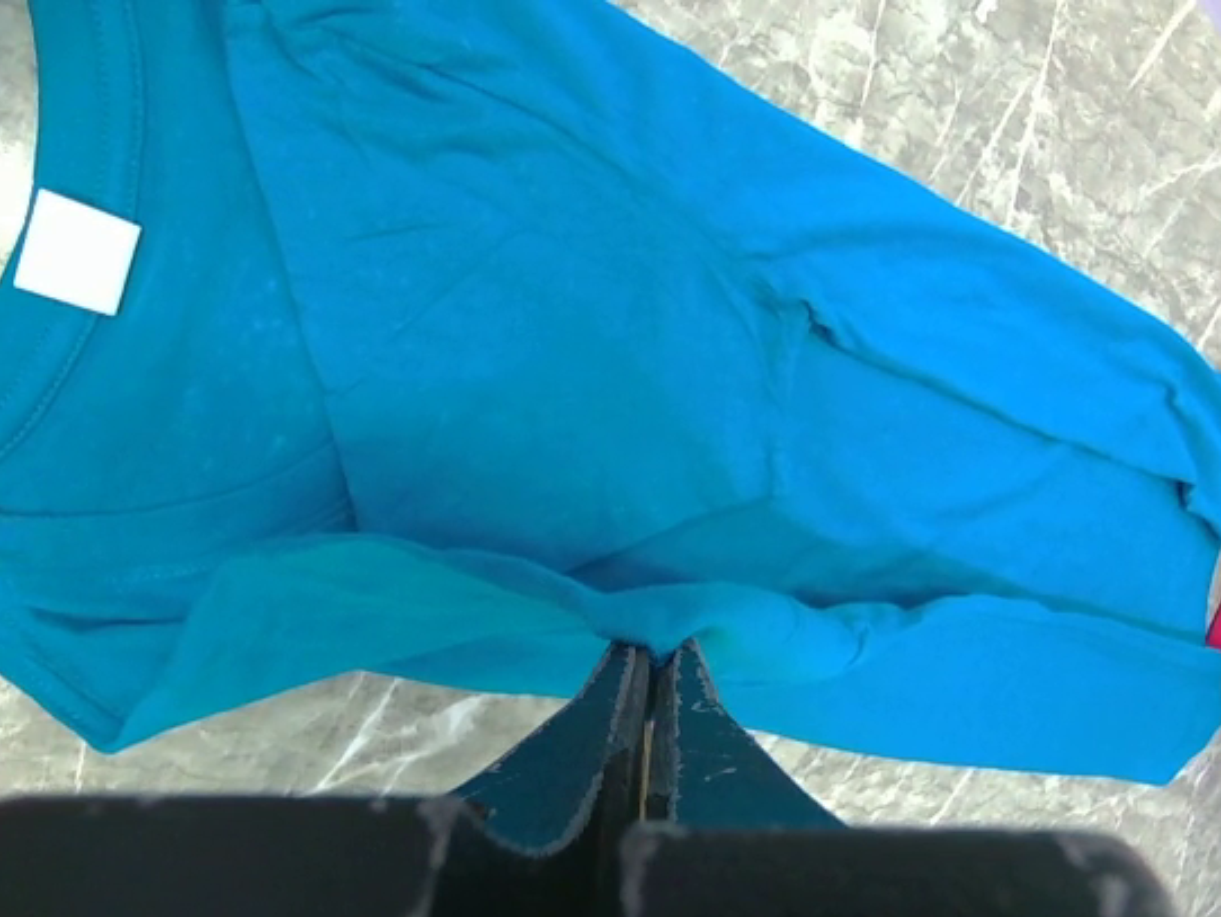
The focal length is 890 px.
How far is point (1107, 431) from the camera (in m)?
0.465
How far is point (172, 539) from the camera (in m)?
0.259
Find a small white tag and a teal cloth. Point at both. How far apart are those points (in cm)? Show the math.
Small white tag: pixel (77, 253), depth ≈ 22.9 cm
Teal cloth: pixel (517, 354), depth ≈ 29.8 cm
Offset in the image plane ≈ 10.3 cm
Depth offset = 29.8 − 22.9 = 6.9 cm
Total distance = √(offset in the image plane² + depth offset²) = √(10.3² + 6.9²) = 12.4 cm
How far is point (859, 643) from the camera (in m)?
0.395
